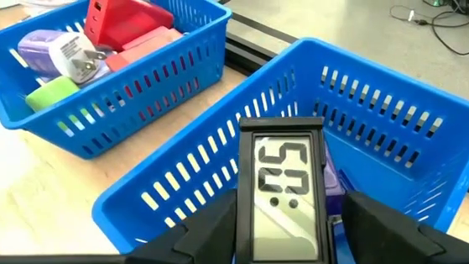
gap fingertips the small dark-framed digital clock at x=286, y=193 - 14 millimeters
